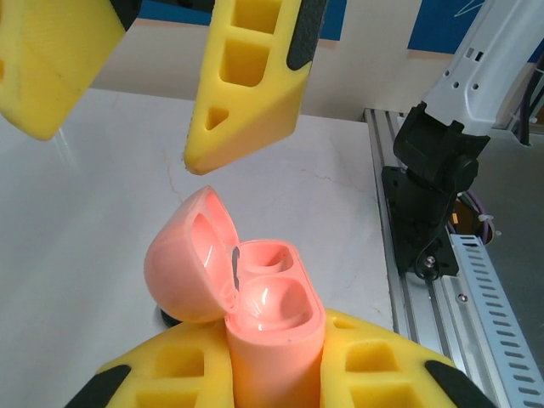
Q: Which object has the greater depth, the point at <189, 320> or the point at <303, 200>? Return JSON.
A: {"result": "point at <303, 200>"}
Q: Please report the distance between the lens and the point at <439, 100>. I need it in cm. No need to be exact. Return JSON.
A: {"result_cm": 34}
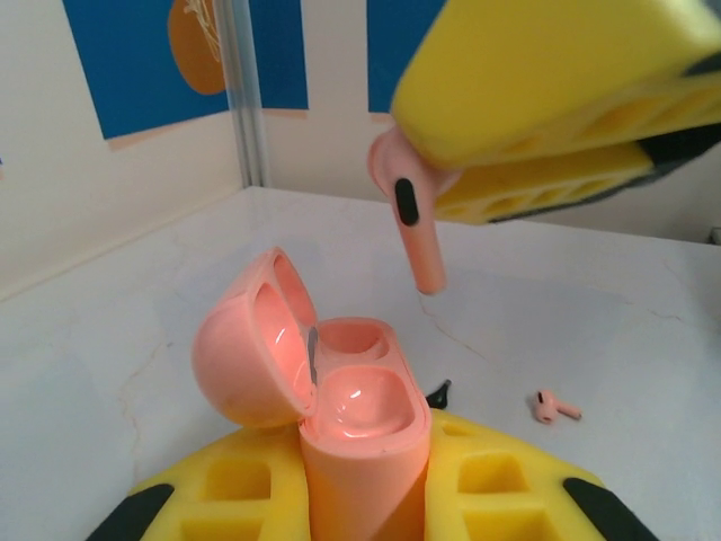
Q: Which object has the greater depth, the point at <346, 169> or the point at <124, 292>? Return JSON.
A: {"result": "point at <346, 169>"}
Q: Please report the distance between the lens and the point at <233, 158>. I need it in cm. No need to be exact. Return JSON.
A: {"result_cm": 80}
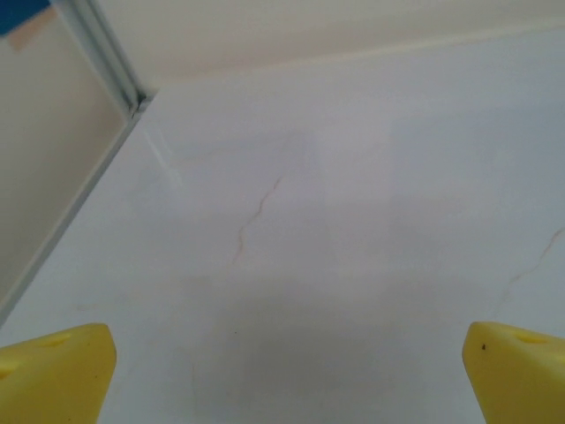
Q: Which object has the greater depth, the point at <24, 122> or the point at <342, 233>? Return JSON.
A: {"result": "point at <24, 122>"}
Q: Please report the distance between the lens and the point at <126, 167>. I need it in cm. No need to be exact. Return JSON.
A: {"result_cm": 38}
